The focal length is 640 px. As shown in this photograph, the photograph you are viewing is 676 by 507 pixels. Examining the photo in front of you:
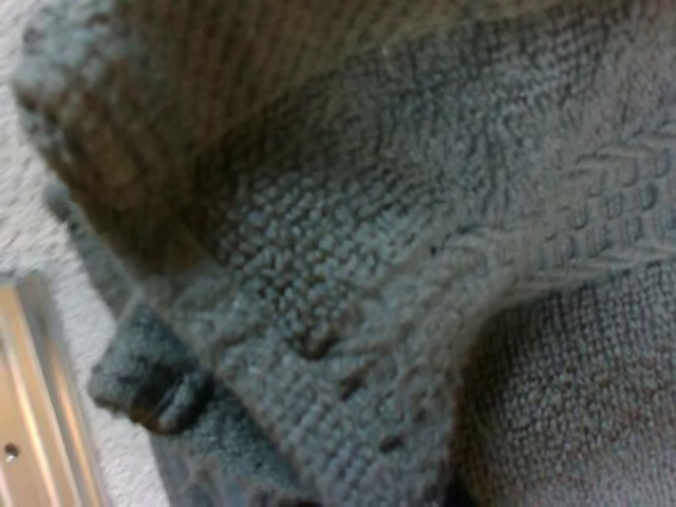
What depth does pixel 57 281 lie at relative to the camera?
0.198m

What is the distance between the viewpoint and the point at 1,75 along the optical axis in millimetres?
183

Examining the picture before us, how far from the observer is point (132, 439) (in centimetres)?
21.0

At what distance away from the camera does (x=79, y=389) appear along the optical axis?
20.7 cm
